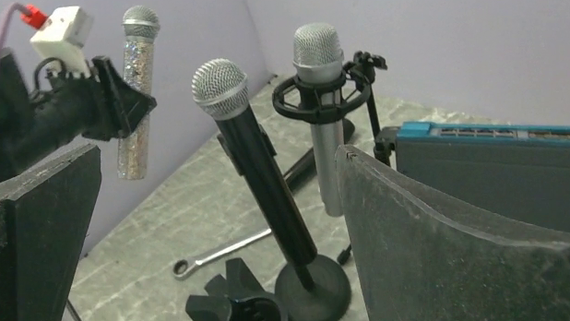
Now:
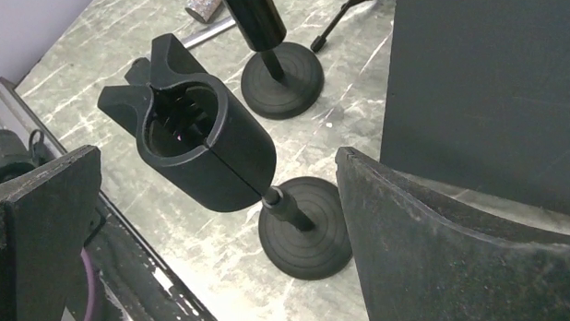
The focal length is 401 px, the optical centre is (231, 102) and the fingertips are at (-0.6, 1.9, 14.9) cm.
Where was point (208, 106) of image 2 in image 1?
[268, 316]
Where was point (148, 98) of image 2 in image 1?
[228, 307]
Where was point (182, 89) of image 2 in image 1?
[252, 302]
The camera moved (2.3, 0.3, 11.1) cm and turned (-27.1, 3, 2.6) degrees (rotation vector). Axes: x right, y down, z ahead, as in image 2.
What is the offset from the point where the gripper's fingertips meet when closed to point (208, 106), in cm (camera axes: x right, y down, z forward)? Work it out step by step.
In image 1: (268, 316)
Lens distortion: small
With the camera's turn undone = (268, 316) rotated by (27.1, -3, -2.6) degrees = (248, 107)
Disparity in x = 248 - 208 = 40 px
Pixels from centre = 248 - 231 = 17 px
Depth = (focal length * move right - pixels from centre * move ahead) / disparity = (401 * 2.3 - 17 * 11.1) / 40 = (922.3 - 188.7) / 40 = 733.6 / 40 = 18.3 cm
Right of the camera = (x - centre x) * depth / focal length = (208 - 231) * 18.3 / 401 = -1.0 cm
Down from the camera = (y - centre y) * depth / focal length = (106 - 102) * 18.3 / 401 = 0.2 cm
From the fingertips = (right, down, depth) - fingertips = (-1.0, 0.2, 18.3) - (-0.6, 1.9, 14.9) = (-0.4, -1.7, 3.4) cm
Between the fingers? no
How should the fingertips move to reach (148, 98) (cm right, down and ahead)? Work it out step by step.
In image 1: (228, 307)
Lens distortion: small
With the camera's turn undone = (228, 307) rotated by (27.1, -3, -2.6) degrees = (212, 102)
Disparity in x = 212 - 148 = 64 px
Pixels from centre = 212 - 231 = -19 px
Depth = (focal length * move right - pixels from centre * move ahead) / disparity = (401 * 2.3 - (-19) * 11.1) / 64 = (922.3 - (-210.9)) / 64 = 1133.2 / 64 = 17.7 cm
Right of the camera = (x - centre x) * depth / focal length = (148 - 231) * 17.7 / 401 = -3.7 cm
Down from the camera = (y - centre y) * depth / focal length = (98 - 102) * 17.7 / 401 = -0.2 cm
From the fingertips = (right, down, depth) - fingertips = (-3.7, -0.2, 17.7) - (-0.6, 1.9, 14.9) = (-3.1, -2.1, 2.8) cm
Between the fingers? no
